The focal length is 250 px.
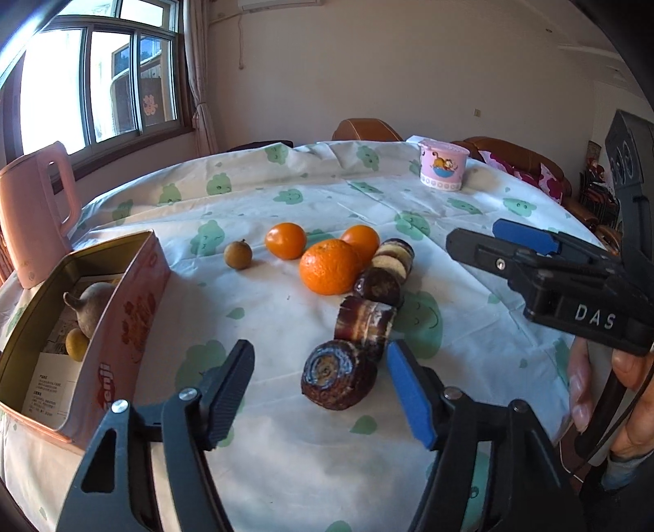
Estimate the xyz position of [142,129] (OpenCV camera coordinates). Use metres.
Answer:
(-1.279, -1.084, 1.218)

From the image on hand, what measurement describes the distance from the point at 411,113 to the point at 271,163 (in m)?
2.403

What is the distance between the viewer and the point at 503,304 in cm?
17.1

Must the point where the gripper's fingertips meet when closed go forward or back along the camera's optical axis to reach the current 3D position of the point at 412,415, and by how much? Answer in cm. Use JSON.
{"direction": "back", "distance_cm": 5.6}

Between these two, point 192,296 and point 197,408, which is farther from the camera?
point 192,296

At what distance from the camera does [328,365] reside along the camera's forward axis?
0.119m

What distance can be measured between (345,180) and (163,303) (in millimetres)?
359

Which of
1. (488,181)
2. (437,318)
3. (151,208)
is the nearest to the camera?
(437,318)

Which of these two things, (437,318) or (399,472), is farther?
(437,318)

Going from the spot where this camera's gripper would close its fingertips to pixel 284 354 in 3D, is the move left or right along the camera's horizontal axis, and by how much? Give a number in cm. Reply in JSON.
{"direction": "left", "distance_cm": 2.2}

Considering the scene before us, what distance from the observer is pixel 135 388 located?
0.399 feet

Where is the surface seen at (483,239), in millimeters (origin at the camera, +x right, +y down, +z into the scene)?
(84, -21, 107)

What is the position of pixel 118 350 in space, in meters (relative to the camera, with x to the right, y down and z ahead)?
(-0.128, 0.045, 0.116)

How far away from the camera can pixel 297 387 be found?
132 millimetres

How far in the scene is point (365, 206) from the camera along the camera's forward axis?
0.321 metres

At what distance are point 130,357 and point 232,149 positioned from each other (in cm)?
221.3

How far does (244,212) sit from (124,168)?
4.725ft

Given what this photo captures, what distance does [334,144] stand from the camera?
0.449m

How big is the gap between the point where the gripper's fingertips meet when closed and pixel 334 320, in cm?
4.3

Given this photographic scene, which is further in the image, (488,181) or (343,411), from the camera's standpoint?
(488,181)

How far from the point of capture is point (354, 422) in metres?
0.114

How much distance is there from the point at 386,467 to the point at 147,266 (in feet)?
0.723

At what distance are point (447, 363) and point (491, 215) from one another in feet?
1.026

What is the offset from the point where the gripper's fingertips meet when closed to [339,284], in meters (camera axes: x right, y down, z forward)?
(0.014, -0.032, 0.043)

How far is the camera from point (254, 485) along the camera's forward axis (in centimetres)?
8.6

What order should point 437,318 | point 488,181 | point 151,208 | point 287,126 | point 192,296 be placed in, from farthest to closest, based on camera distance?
1. point 287,126
2. point 488,181
3. point 151,208
4. point 192,296
5. point 437,318

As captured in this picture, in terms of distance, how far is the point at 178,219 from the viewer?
1.034 ft
